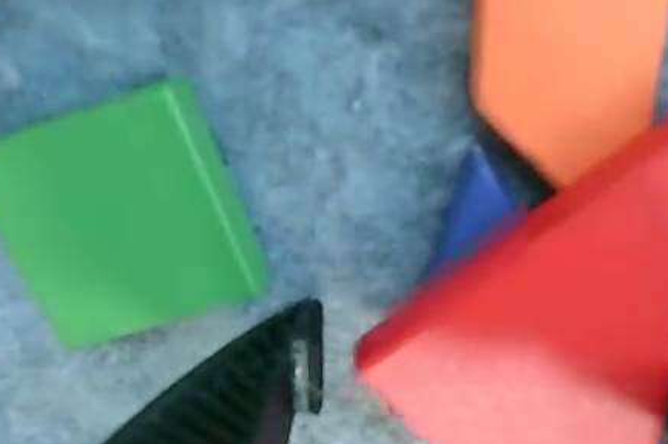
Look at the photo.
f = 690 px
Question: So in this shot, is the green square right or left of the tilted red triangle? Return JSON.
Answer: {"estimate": "left"}

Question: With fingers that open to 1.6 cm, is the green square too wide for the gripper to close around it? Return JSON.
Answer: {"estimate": true}

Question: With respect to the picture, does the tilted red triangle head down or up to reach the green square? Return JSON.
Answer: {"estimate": "up"}

